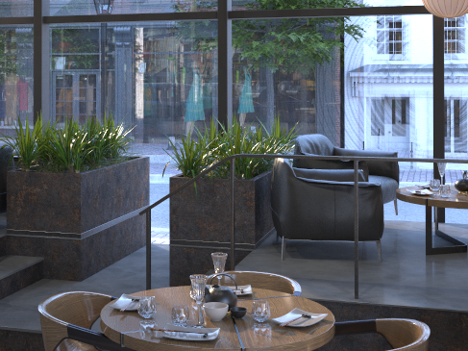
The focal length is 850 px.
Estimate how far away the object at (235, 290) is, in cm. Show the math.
Edges: (205, 289), (252, 288)
Real size ~ 23.9 cm
Apparent size = sqrt((252 - 205)**2 + (289 - 288)**2) = 47 px
Distance from the camera = focal length * real size / apparent size = 850 * 23.9 / 47 = 432.2 cm
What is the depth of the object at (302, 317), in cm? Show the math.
Edges: (271, 321), (327, 315)
Real size ~ 25.2 cm
Apparent size = sqrt((327 - 271)**2 + (321 - 315)**2) = 56 px
Distance from the camera = focal length * real size / apparent size = 850 * 25.2 / 56 = 382.5 cm
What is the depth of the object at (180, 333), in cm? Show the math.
Edges: (152, 333), (219, 334)
Real size ~ 28.4 cm
Apparent size = sqrt((219 - 152)**2 + (334 - 333)**2) = 67 px
Distance from the camera = focal length * real size / apparent size = 850 * 28.4 / 67 = 360.3 cm
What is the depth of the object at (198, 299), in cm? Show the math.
Edges: (197, 274), (197, 325)
Real size ~ 22.4 cm
Apparent size = 325 - 274 = 51 px
Distance from the camera = focal length * real size / apparent size = 850 * 22.4 / 51 = 373.3 cm
